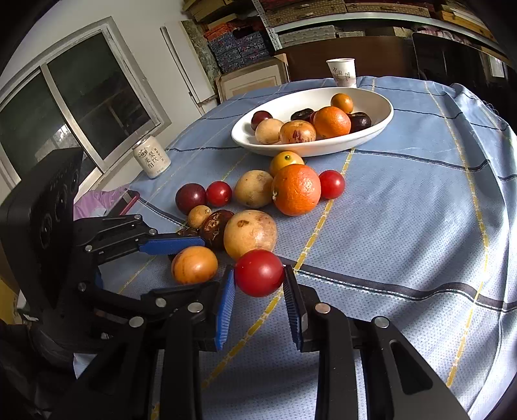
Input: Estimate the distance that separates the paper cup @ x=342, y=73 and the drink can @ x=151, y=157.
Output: 0.483 m
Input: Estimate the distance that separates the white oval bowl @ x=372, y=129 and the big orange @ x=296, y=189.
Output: 0.119 m
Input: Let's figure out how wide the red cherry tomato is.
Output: 0.029 m
